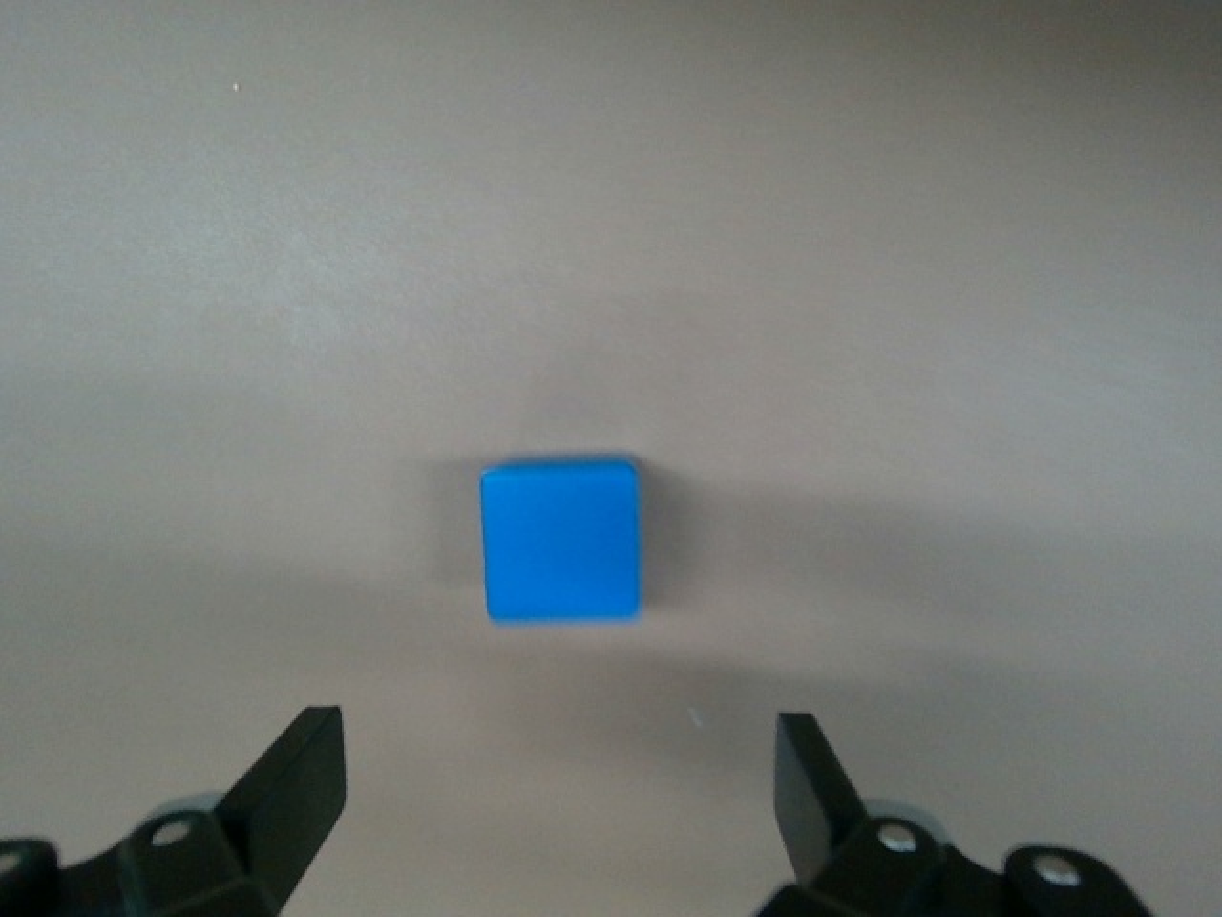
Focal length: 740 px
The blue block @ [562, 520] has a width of 0.048 metres.
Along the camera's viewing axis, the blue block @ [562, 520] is 0.228 metres out.
